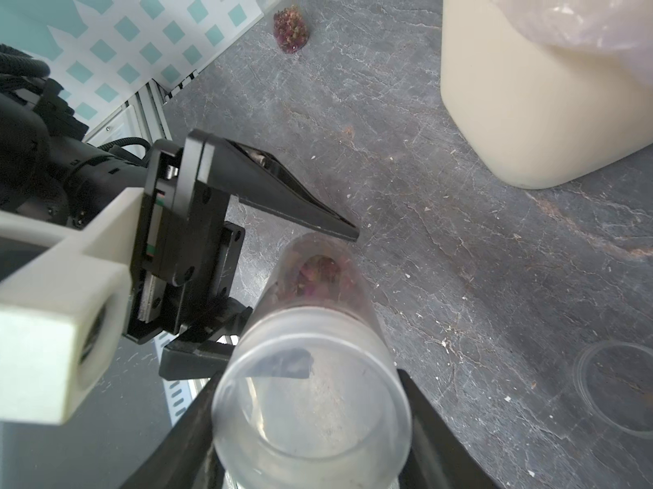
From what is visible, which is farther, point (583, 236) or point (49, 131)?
point (583, 236)

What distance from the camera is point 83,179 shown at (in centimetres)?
13.8

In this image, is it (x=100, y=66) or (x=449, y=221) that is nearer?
(x=449, y=221)

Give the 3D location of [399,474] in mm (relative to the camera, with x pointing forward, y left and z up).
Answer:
(85, -22, -64)

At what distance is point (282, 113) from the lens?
0.42m

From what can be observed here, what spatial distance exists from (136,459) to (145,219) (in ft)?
1.31

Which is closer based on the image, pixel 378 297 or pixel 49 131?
pixel 49 131

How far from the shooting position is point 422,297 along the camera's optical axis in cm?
30.4

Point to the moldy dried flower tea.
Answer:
[318, 273]

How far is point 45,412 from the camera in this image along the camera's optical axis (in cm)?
6.0

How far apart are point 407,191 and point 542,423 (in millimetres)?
240

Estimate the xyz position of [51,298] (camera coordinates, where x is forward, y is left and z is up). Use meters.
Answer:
(0.059, 0.063, -0.012)

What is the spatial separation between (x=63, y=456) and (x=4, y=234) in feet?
1.71

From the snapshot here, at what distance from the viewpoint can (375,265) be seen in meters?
0.33

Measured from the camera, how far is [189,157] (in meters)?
0.12

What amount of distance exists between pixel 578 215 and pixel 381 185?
194 mm

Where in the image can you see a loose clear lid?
(634, 389)

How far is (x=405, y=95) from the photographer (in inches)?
14.43

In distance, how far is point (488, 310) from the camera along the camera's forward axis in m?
0.28
